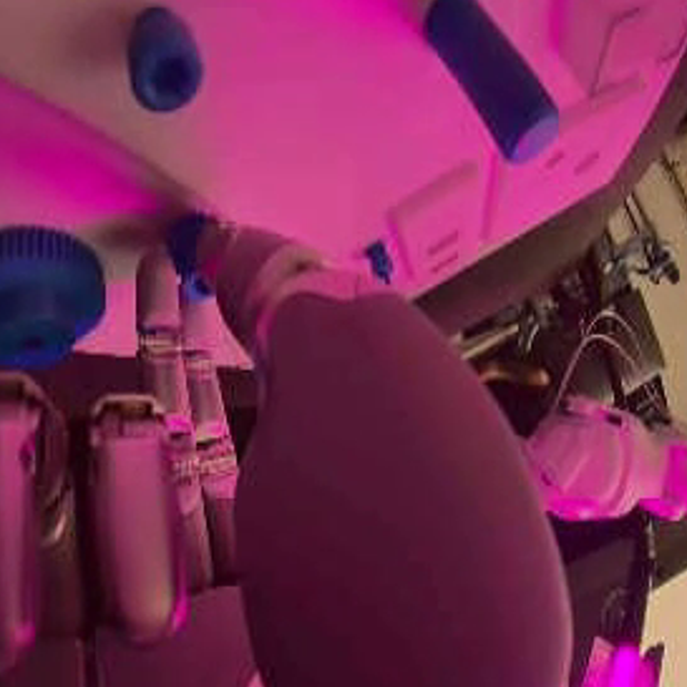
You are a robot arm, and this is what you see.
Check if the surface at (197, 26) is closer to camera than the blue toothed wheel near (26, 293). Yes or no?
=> Yes.
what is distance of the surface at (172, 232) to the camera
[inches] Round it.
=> 4in.
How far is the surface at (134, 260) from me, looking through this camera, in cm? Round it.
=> 12cm.
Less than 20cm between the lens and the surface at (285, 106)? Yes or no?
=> Yes.
